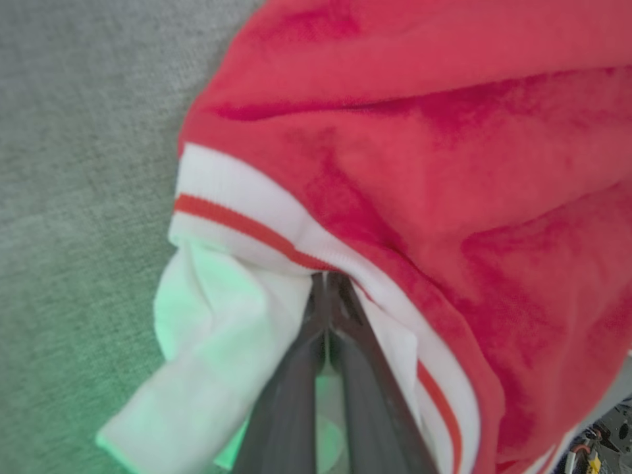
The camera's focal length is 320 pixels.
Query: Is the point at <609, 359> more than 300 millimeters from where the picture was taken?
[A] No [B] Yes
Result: [A] No
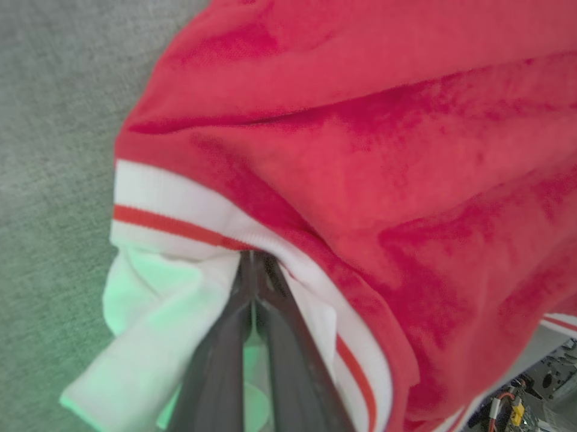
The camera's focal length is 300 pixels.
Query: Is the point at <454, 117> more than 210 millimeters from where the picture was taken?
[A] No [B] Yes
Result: [A] No
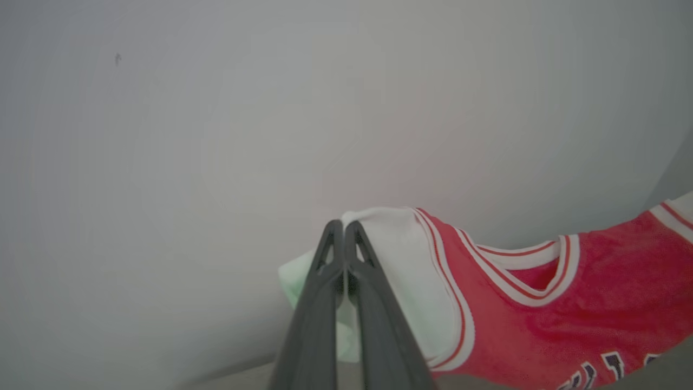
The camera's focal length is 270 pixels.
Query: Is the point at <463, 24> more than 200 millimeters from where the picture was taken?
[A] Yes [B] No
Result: [A] Yes
